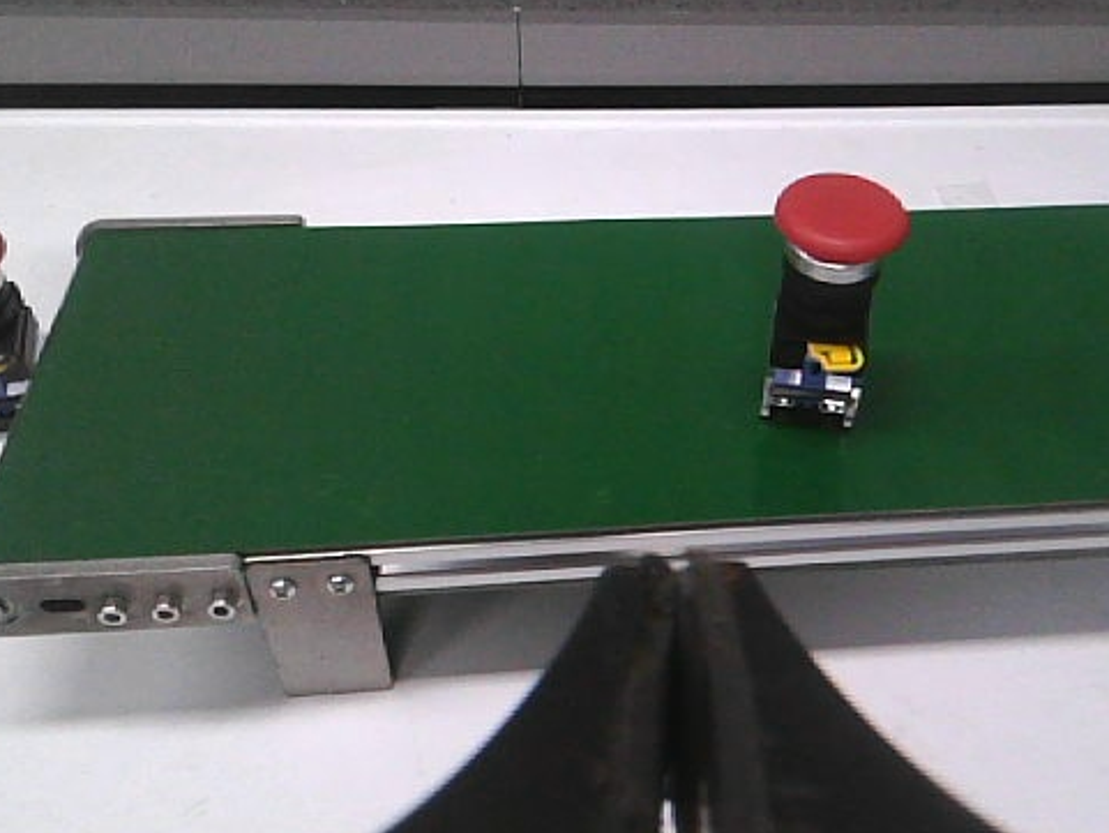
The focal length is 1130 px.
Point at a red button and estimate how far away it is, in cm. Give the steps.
Location: (842, 220)
Edges: (775, 219), (907, 219)
Size in pixels = 907 - 775 = 132 px
Real size: about 3.8 cm
Distance from the camera = focal length * real size / size in pixels = 1130 * 3.8 / 132 = 32.5 cm
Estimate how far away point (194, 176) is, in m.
0.547
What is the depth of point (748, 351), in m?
0.382
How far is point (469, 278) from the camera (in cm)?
40.3
